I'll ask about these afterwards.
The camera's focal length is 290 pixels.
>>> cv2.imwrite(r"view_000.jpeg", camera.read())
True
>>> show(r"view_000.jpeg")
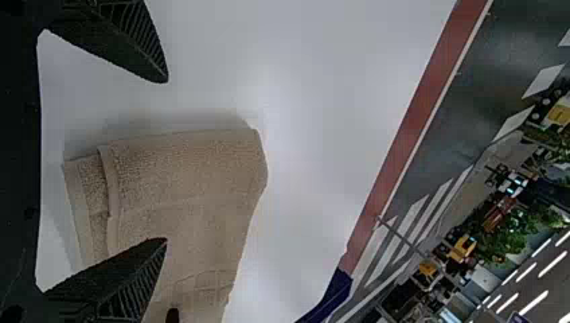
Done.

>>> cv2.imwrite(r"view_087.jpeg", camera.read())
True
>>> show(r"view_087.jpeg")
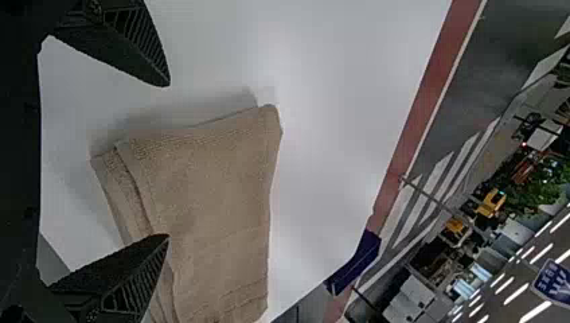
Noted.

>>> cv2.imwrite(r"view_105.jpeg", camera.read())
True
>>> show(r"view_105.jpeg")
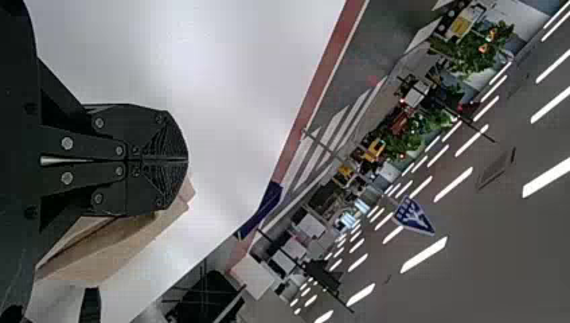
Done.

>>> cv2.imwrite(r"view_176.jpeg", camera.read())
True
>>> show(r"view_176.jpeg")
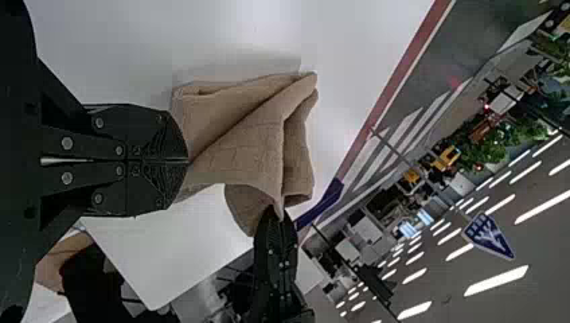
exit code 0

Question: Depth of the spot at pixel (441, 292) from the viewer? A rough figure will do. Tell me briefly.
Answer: It's about 554 cm away.

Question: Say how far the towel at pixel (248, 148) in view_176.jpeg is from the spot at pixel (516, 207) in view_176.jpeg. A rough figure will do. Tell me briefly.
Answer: roughly 804 cm

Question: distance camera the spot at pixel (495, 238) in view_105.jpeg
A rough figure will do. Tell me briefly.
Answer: It's roughly 364 cm from the lens.

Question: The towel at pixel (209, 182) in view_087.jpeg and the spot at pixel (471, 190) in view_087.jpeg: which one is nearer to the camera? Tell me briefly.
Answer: The towel at pixel (209, 182) in view_087.jpeg is nearer.

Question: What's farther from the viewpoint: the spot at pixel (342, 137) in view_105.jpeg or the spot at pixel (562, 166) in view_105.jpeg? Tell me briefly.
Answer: The spot at pixel (342, 137) in view_105.jpeg is deeper.

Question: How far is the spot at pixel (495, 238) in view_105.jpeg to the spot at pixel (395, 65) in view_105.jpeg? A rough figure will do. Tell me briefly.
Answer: roughly 373 cm

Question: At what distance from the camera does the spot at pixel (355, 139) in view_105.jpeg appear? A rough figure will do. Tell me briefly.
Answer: Somewhere near 806 cm.

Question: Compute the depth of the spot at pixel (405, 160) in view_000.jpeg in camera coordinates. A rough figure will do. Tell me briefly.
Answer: It's 301 cm away.

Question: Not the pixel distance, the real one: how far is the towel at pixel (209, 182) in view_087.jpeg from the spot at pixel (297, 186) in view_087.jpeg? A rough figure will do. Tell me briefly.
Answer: I'd say 18 cm.

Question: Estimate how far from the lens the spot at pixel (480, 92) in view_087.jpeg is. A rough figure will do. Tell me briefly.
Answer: Roughly 366 cm from the viewpoint.

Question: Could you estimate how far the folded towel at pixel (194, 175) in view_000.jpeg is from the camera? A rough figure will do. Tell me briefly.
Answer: Maybe 27 cm.

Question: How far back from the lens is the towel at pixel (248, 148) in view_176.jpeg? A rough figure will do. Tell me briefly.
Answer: The towel at pixel (248, 148) in view_176.jpeg sits about 31 cm away.

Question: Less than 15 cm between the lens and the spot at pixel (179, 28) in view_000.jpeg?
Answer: No

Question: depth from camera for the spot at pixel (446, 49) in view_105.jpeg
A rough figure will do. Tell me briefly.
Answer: About 748 cm from the camera.

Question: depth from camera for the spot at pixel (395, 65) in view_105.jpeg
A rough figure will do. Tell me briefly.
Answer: Around 591 cm.

